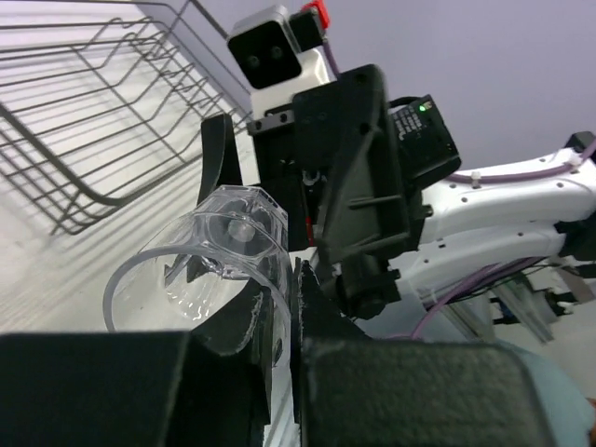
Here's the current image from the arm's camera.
Prompt: How far does the spot at pixel [290, 158] lie from the point of view of this shot? Answer in a sentence.
Response: The spot at pixel [290, 158] has a depth from the camera of 25.4 cm.

Prompt: Can you tell how far the spot at pixel [412, 156] is from the camera? Answer in a sentence.
Response: The z-distance from the camera to the spot at pixel [412, 156] is 27.7 cm.

Prompt: how about the spot at pixel [351, 148], is it farther than 10 cm from the camera
Response: yes

Prompt: Distance of the spot at pixel [503, 151] from the lens? Answer in a sentence.
Response: The camera sees the spot at pixel [503, 151] at a depth of 64.2 cm.

Prompt: How far would I have to move to get from the spot at pixel [20, 237] to the spot at pixel [290, 158] in a straight line? Answer in a sentence.
Response: In the real scene, the spot at pixel [20, 237] and the spot at pixel [290, 158] are separated by 26.8 cm, point to point.

